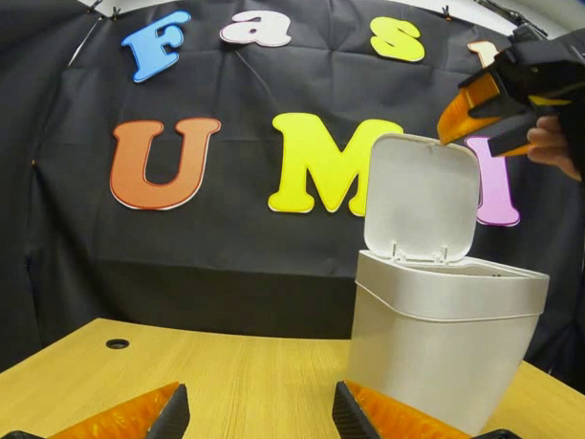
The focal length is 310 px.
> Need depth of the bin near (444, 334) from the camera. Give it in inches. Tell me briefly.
It's about 9.3 inches away.
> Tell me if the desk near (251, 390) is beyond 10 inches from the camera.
Yes
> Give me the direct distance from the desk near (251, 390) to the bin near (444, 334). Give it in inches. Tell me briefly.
It comes to 13.1 inches.
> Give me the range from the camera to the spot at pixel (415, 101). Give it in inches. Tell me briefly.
Close to 33.6 inches.
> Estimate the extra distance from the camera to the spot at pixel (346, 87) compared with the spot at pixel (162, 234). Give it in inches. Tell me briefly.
4.5 inches more distance.
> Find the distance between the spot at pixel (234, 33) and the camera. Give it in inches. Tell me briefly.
Estimated at 32.4 inches.
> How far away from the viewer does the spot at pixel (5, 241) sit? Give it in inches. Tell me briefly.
The spot at pixel (5, 241) sits about 21.3 inches away.
